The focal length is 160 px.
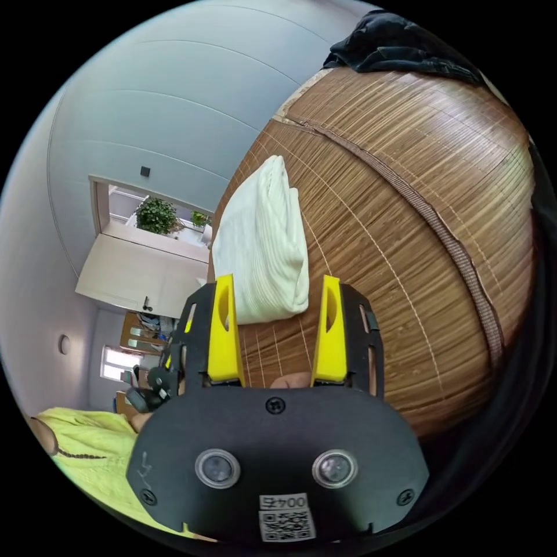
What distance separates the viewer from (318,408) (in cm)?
4.4

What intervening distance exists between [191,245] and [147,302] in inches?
47.65

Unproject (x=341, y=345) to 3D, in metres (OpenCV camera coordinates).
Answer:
(0.029, 0.030, 0.071)

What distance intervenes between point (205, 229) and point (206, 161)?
6.085 feet

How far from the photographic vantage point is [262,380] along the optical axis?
282 millimetres

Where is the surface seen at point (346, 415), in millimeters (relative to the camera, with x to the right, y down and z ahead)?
(22, 44, 41)

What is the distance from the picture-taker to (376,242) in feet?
0.52

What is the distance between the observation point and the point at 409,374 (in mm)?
104

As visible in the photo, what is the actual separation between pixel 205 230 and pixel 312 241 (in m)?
3.21

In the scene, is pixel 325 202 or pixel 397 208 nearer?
pixel 397 208

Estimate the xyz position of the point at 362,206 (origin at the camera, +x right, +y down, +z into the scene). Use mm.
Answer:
(105, -98, 179)

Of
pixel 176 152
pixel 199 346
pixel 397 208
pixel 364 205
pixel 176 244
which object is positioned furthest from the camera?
pixel 176 244

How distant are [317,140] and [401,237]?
0.32 meters

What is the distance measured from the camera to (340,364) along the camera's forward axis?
0.208 ft

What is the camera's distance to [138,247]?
72.68 inches

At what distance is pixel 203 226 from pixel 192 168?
7.153 ft

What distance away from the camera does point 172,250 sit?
2205 millimetres

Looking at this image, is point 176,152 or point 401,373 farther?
point 176,152

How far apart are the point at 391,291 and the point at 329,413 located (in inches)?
5.43

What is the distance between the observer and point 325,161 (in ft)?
0.82

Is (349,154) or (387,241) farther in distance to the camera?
(349,154)

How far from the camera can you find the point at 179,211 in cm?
287.2

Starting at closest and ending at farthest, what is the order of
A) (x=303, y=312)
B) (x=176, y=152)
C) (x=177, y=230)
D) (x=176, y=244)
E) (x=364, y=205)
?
1. (x=364, y=205)
2. (x=303, y=312)
3. (x=176, y=152)
4. (x=176, y=244)
5. (x=177, y=230)
